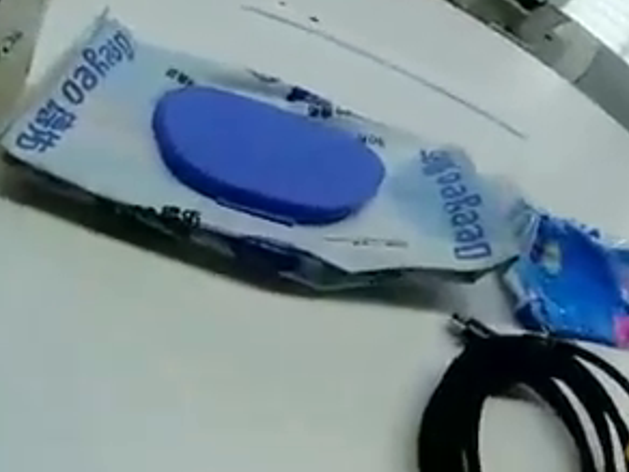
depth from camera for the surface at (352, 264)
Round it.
The surface at (352, 264) appears at a camera distance of 16 centimeters.
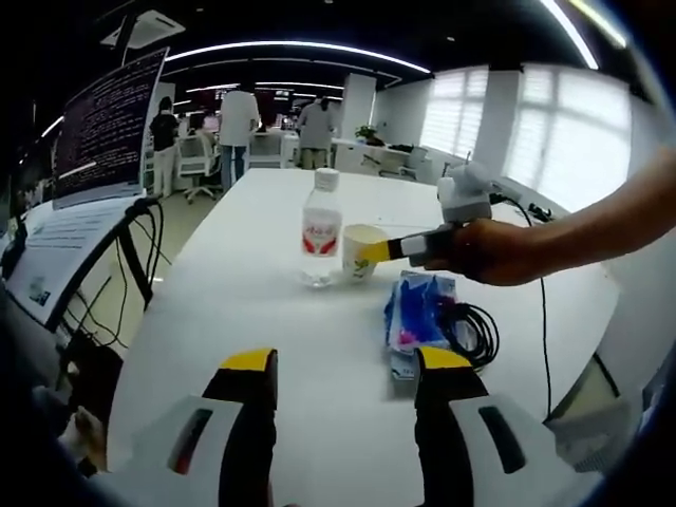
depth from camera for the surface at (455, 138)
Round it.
The surface at (455, 138) appears at a camera distance of 337 centimeters.
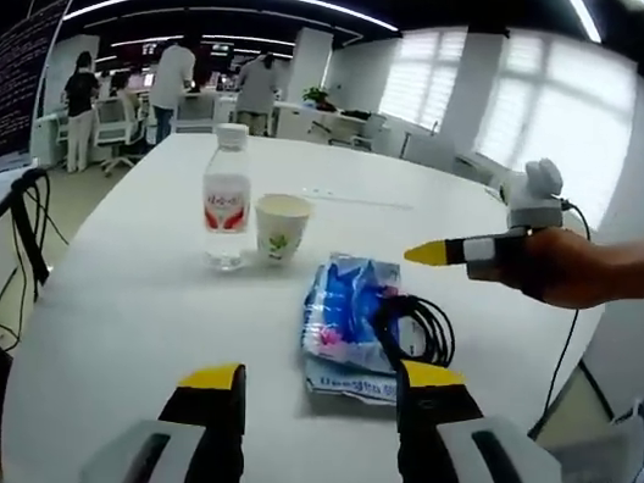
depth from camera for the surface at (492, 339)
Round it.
The surface at (492, 339) appears at a camera distance of 31 centimeters.
